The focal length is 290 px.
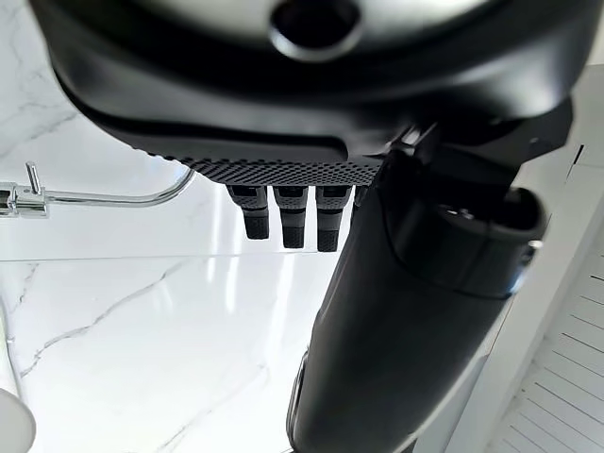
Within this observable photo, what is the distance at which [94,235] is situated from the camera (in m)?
0.524

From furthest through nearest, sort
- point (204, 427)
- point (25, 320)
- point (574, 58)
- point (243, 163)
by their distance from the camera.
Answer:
1. point (204, 427)
2. point (25, 320)
3. point (243, 163)
4. point (574, 58)

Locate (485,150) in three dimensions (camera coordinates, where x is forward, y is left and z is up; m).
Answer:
(0.052, -0.031, 0.016)

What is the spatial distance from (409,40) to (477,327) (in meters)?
0.058

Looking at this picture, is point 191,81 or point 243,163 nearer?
point 191,81

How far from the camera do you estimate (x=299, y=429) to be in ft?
0.313

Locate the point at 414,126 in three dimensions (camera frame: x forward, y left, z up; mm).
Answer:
(59, -20, 23)

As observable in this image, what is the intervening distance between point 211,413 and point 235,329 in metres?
0.267

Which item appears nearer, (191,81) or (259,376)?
(191,81)

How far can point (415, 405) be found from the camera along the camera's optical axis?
0.077 m

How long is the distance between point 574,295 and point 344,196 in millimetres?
1271

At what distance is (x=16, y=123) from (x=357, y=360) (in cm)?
61.6

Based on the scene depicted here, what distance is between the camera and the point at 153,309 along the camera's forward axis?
2.046ft

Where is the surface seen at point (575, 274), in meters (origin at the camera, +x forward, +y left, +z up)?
(1.004, -0.909, -0.129)

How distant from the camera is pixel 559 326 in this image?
1.025 metres

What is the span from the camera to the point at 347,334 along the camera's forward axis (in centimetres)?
7.7

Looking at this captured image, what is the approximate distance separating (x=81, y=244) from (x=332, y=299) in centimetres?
61.2

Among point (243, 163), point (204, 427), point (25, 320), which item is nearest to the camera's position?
point (243, 163)

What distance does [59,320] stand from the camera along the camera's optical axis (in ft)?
1.739

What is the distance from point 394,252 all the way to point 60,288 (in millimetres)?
666

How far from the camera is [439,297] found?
6.1cm

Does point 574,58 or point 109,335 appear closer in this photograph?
point 574,58

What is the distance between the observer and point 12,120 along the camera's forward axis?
0.423 m
